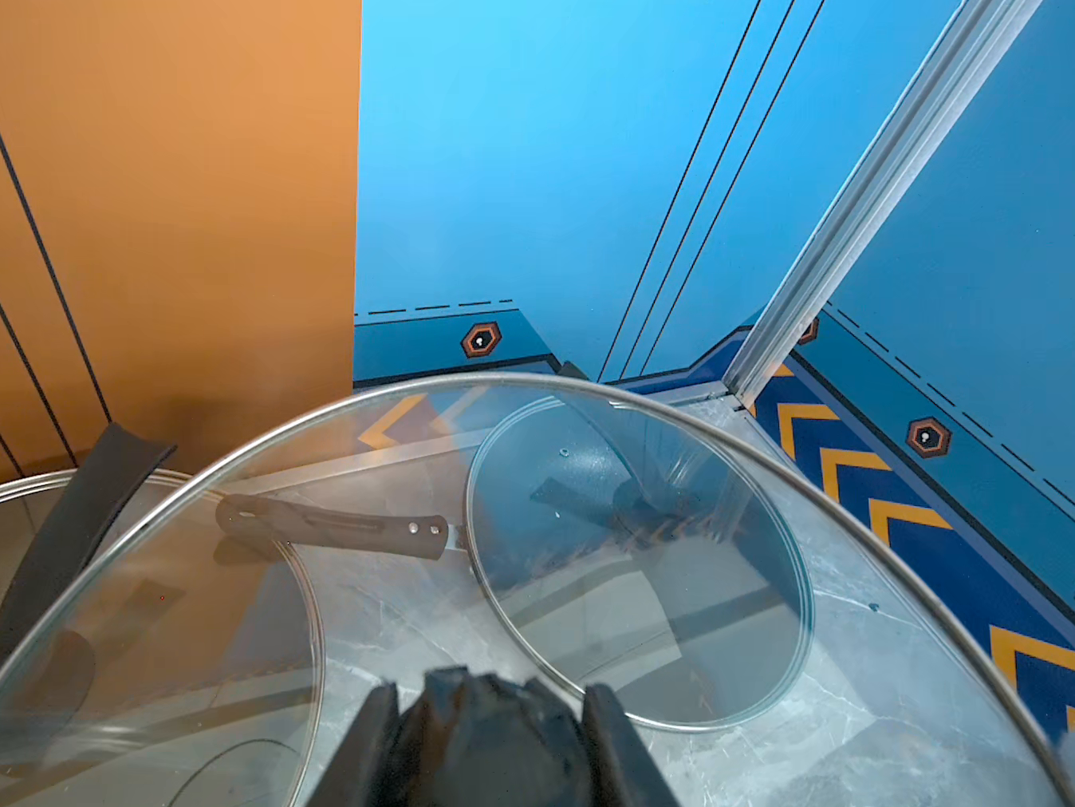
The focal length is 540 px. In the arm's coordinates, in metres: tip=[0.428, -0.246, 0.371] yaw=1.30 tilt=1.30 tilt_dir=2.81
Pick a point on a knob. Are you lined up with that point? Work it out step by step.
Knob: pixel (492, 737)
Spot straight below the gripper: (494, 714)
Gap right in the image ≈ -0.004 m
Gap up in the image ≈ -0.009 m
Image right, in the arm's axes = (cos(yaw), sin(yaw)) = (cos(1.30), sin(1.30)) = (0.267, 0.964)
Image up, in the arm's axes = (-sin(yaw), cos(yaw)) = (-0.964, 0.267)
Move = gap right · image right + gap up · image up = -0.004 · (0.267, 0.964) + (-0.009) · (-0.964, 0.267) = (0.008, -0.006) m
New position = tip + move = (0.428, -0.246) + (0.008, -0.006) = (0.436, -0.252) m
Length of the move = √(0.008² + (-0.006)²) = 0.010 m
Lined up (within 0.02 m)? 0.010 < 0.02, so yes
